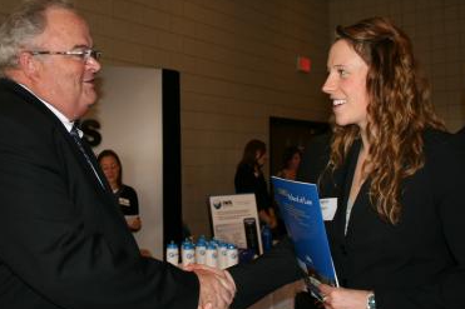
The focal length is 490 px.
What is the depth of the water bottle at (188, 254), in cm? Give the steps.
Edges: (187, 238), (187, 266)
Actual span ≈ 17.2 cm
Apparent span = 266 - 238 = 28 px
Distance from the camera = focal length × actual span / apparent span = 490 × 17.2 / 28 = 301.0 cm
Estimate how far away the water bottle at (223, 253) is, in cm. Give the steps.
Edges: (222, 242), (222, 269)
Actual span ≈ 16.9 cm
Apparent span = 269 - 242 = 27 px
Distance from the camera = focal length × actual span / apparent span = 490 × 16.9 / 27 = 306.7 cm
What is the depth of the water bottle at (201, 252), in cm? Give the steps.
Edges: (201, 235), (200, 264)
Actual span ≈ 18.0 cm
Apparent span = √((201 - 200)² + (264 - 235)²) = 29 px
Distance from the camera = focal length × actual span / apparent span = 490 × 18.0 / 29 = 304.1 cm
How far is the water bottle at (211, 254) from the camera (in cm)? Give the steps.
Edges: (211, 240), (212, 267)
Actual span ≈ 16.5 cm
Apparent span = √((212 - 211)² + (267 - 240)²) = 27 px
Distance from the camera = focal length × actual span / apparent span = 490 × 16.5 / 27 = 299.4 cm
